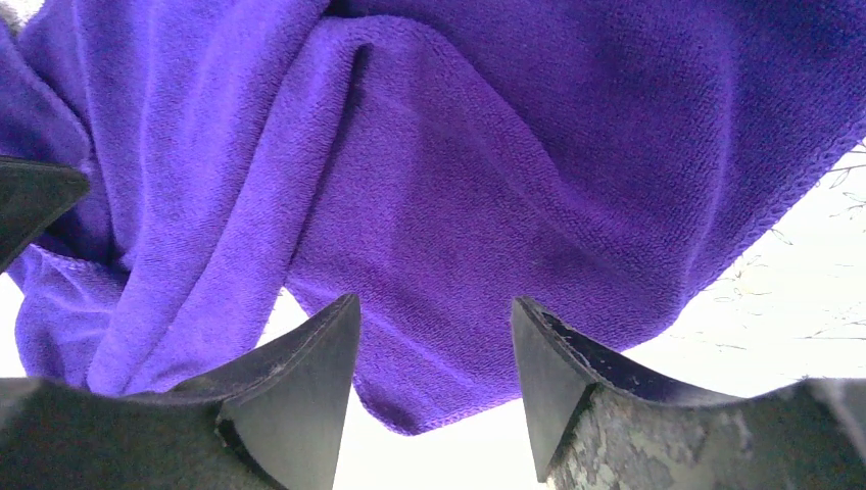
| measured fingertip distance to the long purple cloth towel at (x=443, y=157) | 5.0 cm |
